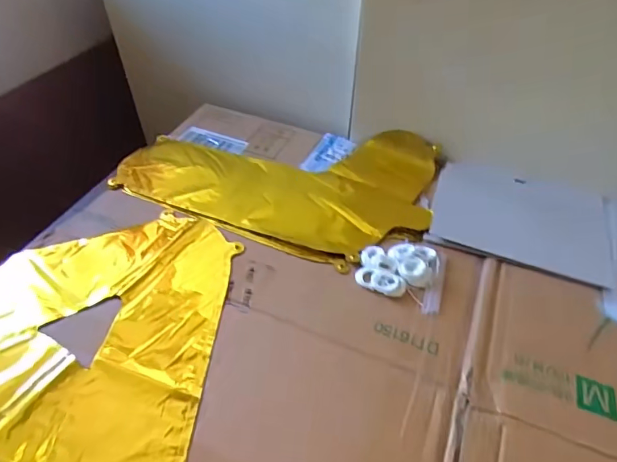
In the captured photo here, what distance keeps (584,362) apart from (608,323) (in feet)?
0.204

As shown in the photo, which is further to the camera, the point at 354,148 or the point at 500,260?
the point at 354,148

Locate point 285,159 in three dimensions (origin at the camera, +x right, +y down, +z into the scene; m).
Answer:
(-0.032, -0.100, 0.623)

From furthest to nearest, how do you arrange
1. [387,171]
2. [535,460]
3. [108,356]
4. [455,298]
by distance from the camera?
[387,171], [455,298], [108,356], [535,460]

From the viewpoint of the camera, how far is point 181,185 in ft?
1.879

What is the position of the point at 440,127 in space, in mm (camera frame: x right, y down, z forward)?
(228, -178, 765)

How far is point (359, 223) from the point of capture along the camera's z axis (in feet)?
1.723

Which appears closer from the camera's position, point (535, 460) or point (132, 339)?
point (535, 460)

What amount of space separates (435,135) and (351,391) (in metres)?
0.519

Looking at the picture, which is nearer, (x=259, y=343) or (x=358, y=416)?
(x=358, y=416)

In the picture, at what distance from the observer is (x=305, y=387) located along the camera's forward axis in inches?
15.84

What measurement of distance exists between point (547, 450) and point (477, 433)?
0.056 metres

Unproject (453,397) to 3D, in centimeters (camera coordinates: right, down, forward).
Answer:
(12.8, 14.7, 39.1)

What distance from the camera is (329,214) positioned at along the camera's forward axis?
0.537 meters

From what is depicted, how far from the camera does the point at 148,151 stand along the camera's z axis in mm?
628

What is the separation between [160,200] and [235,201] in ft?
0.308

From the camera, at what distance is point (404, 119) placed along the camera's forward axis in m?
0.779

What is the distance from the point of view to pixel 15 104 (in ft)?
2.890

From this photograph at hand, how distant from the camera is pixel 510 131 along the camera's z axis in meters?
0.708

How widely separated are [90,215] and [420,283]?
40.2 centimetres

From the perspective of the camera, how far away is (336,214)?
53.6 cm

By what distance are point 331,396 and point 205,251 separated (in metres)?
0.207

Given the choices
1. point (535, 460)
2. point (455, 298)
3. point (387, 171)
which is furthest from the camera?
point (387, 171)
